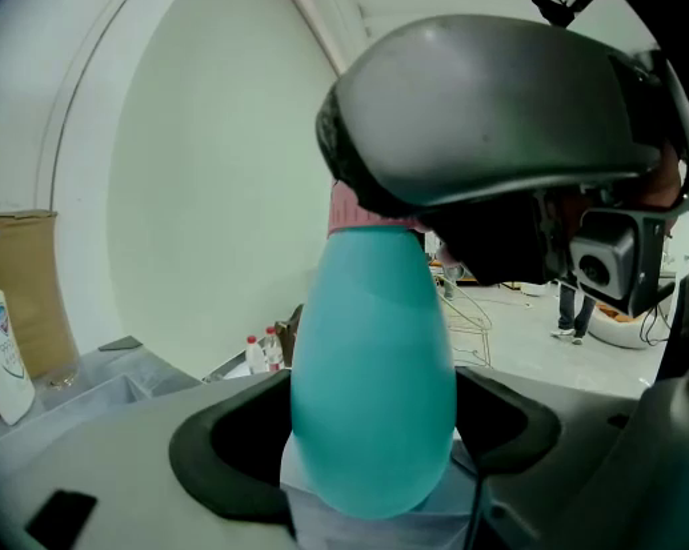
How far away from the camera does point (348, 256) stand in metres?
0.083

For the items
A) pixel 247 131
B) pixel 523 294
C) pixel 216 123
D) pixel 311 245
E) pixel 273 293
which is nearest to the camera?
pixel 216 123

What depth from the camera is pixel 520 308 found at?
7.996ft

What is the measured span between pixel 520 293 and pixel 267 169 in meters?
4.472

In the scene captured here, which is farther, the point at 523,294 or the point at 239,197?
the point at 523,294

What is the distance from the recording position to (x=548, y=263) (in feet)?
0.242

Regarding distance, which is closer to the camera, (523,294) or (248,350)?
(248,350)

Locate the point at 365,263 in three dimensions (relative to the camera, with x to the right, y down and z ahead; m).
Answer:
(0.008, -0.005, 0.080)

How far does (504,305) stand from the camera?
2.638 m

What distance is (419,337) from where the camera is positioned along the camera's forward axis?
0.073m

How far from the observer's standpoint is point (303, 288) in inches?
49.76

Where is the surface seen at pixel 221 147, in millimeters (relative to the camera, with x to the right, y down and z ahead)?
(-458, -456, 609)

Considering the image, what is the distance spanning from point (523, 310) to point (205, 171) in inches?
147.17

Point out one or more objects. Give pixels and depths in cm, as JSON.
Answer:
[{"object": "spray bottle", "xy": [372, 372], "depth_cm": 7.0}]

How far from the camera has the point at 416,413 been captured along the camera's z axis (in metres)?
0.067

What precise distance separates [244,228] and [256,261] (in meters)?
0.156

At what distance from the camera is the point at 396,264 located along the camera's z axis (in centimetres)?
7.9

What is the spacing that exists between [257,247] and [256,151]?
1.393ft
